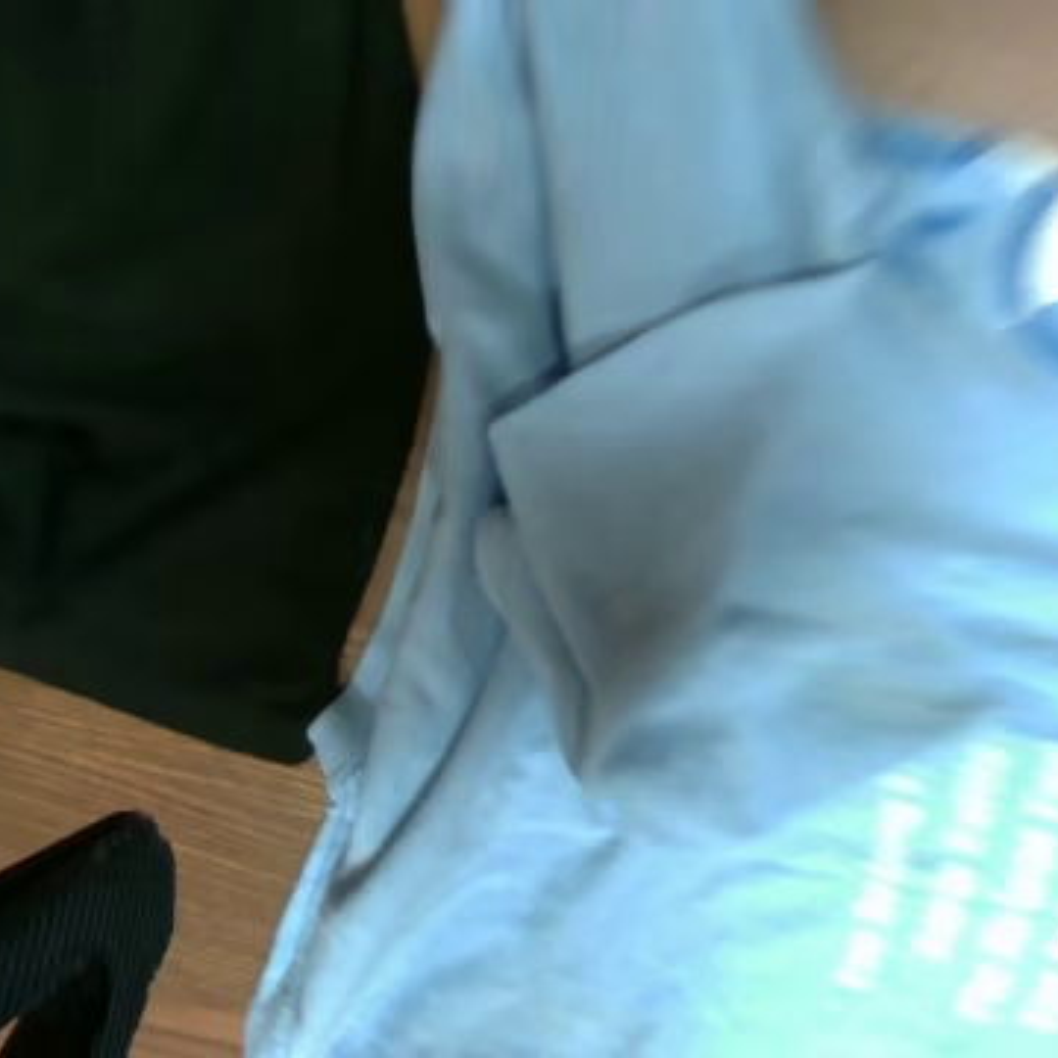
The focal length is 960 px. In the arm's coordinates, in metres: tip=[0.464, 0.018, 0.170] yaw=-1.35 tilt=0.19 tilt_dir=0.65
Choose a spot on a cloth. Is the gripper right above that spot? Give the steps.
Cloth: pixel (991, 524)
Going straight down, the gripper lands at: (680, 484)
Gap right in the image ≈ 0.083 m
Gap up in the image ≈ -0.008 m
Image right, in the arm's axes = (cos(yaw), sin(yaw)) = (cos(-1.35), sin(-1.35)) = (0.219, -0.976)
Image up, in the arm's axes = (-sin(yaw), cos(yaw)) = (0.976, 0.219)
Move = gap right · image right + gap up · image up = 0.083 · (0.219, -0.976) + (-0.008) · (0.976, 0.219) = (0.010, -0.083) m
Goal = tip + move = (0.464, 0.018) + (0.010, -0.083) = (0.474, -0.065) m
Distance to move = √(0.010² + (-0.083)²) = 0.084 m
Lined up (within 0.02 m)? 0.084 ≥ 0.02, so no
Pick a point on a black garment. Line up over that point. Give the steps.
Black garment: pixel (57, 336)
Going straight down, the gripper lands at: (680, 484)
Gap right in the image ≈ -0.166 m
Gap up in the image ≈ 0.036 m
Image right, in the arm's axes = (cos(yaw), sin(yaw)) = (cos(-1.35), sin(-1.35)) = (0.219, -0.976)
Image up, in the arm's axes = (-sin(yaw), cos(yaw)) = (0.976, 0.219)
Move = gap right · image right + gap up · image up = -0.166 · (0.219, -0.976) + 0.036 · (0.976, 0.219) = (-0.001, 0.170) m
Goal = tip + move = (0.464, 0.018) + (-0.001, 0.170) = (0.463, 0.188) m
Distance to move = √((-0.001)² + 0.170²) = 0.170 m
Lined up before the move (within 0.02 m)? 0.170 ≥ 0.02, so no
